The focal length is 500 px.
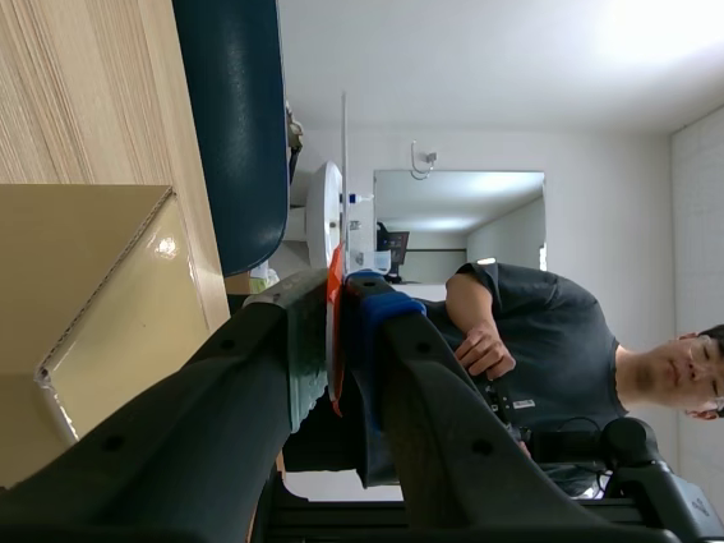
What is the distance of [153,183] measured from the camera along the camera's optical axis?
0.413m

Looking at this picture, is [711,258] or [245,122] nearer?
[245,122]

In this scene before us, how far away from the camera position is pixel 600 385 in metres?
1.077

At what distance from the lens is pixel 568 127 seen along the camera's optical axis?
8.333 ft

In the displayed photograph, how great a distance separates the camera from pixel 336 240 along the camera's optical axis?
2.620m

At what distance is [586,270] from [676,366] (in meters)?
1.696

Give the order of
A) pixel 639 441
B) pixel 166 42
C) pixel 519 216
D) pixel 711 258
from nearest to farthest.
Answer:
pixel 166 42, pixel 639 441, pixel 711 258, pixel 519 216

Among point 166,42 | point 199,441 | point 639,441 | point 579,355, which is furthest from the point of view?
point 579,355

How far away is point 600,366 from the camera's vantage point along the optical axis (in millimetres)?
1081

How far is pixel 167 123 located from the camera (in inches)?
17.40

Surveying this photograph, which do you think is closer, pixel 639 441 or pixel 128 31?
pixel 128 31

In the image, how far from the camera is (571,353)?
1.071 m

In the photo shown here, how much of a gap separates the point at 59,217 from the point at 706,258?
2785 mm

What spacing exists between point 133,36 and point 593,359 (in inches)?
41.14

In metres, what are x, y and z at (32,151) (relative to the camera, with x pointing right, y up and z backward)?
(-0.172, 0.063, -0.269)

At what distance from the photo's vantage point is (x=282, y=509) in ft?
2.797

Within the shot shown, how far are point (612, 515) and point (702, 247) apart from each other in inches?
80.85

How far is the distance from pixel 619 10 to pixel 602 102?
2.363ft

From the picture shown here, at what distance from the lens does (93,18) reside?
32.6cm

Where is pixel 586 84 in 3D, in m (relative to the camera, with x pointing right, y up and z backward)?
(0.955, 0.794, -2.067)

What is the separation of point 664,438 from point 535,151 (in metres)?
1.692

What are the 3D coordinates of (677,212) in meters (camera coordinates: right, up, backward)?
(1.656, 0.310, -2.521)

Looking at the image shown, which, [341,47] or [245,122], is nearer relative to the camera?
[245,122]
